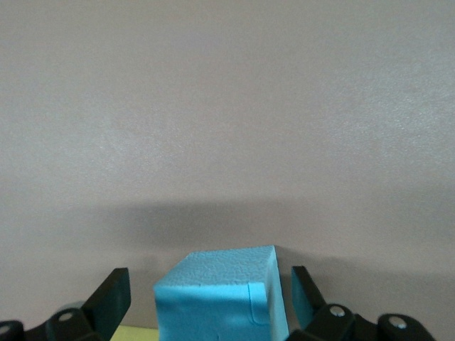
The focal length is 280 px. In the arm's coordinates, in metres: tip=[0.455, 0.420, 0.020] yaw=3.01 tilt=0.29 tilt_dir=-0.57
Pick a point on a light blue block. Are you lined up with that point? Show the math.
Light blue block: pixel (217, 298)
Where the gripper would land: (211, 271)
Gap right in the image ≈ 0.015 m
Gap up in the image ≈ 0.001 m
Image right, in the arm's axes = (cos(yaw), sin(yaw)) = (cos(3.01), sin(3.01)) = (-0.991, 0.131)
Image up, in the arm's axes = (-sin(yaw), cos(yaw)) = (-0.131, -0.991)
Move = gap right · image right + gap up · image up = 0.015 · (-0.991, 0.131) + 0.001 · (-0.131, -0.991) = (-0.015, 0.001) m
Target = tip + move = (0.455, 0.420) + (-0.015, 0.001) = (0.440, 0.421) m
Distance to move = √((-0.015)² + 0.001²) = 0.015 m
Lined up (within 0.02 m)? 0.015 < 0.02, so yes
